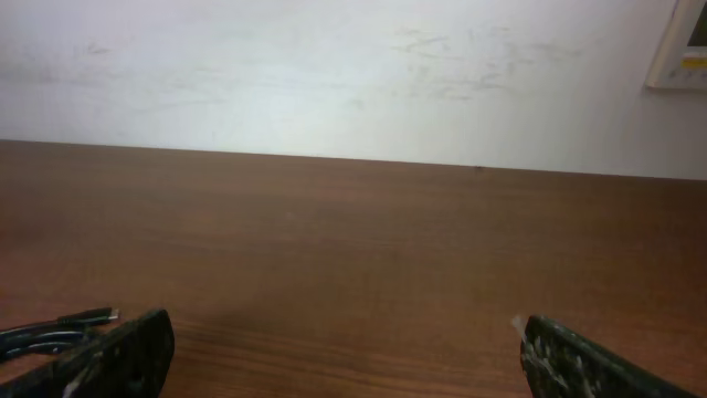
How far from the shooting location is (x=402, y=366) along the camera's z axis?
0.279 meters

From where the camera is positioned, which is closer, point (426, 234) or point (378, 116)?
point (426, 234)

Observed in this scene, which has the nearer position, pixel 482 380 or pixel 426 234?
pixel 482 380

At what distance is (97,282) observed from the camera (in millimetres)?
359

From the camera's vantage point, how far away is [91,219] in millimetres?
462

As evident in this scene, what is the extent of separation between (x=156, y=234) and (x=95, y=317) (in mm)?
137

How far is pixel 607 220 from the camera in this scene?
0.465 meters

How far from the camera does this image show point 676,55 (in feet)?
1.588

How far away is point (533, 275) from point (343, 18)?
1.419ft

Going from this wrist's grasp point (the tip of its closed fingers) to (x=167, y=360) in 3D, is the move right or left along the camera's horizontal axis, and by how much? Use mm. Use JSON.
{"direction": "left", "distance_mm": 47}

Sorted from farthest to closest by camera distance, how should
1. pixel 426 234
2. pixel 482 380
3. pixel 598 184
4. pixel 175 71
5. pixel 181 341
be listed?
pixel 175 71
pixel 598 184
pixel 426 234
pixel 181 341
pixel 482 380

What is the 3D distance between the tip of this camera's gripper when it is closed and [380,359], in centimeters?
21.2

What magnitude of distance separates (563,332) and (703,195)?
65.3cm

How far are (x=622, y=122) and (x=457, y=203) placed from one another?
30.0 cm

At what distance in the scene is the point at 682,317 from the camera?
32.2 centimetres

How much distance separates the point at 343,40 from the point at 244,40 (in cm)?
15.7

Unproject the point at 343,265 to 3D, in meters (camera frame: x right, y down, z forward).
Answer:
(-0.008, 0.072, 0.384)

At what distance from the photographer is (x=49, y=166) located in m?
0.608

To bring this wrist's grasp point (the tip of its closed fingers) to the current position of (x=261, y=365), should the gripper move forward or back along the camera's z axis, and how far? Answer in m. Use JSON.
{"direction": "forward", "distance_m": 0.184}

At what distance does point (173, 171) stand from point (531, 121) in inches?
22.94

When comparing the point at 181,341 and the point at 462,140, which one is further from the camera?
the point at 462,140

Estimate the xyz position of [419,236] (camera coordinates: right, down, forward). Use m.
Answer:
(0.083, 0.045, 0.433)

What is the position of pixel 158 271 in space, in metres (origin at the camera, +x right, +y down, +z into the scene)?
(-0.201, 0.077, 0.374)

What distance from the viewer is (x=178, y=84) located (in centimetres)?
61.3

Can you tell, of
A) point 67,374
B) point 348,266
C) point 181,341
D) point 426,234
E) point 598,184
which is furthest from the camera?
point 598,184

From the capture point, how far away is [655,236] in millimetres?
435

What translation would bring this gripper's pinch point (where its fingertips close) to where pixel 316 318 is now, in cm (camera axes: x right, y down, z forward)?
(-3.0, 7.3, 22.5)
